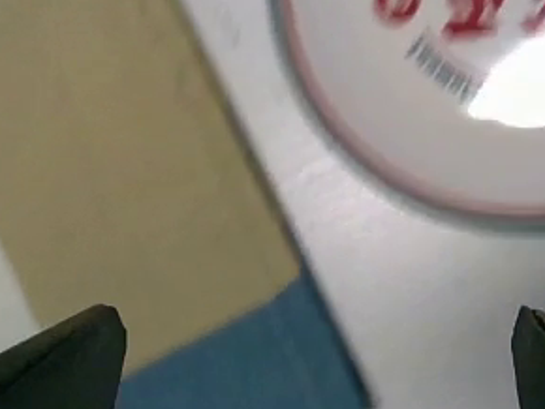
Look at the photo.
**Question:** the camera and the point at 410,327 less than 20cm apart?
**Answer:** no

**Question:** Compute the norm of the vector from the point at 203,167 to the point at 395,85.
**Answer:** 9.5cm

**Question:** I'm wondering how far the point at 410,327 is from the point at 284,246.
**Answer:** 6.5cm

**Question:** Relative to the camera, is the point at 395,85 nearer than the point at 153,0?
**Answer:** yes

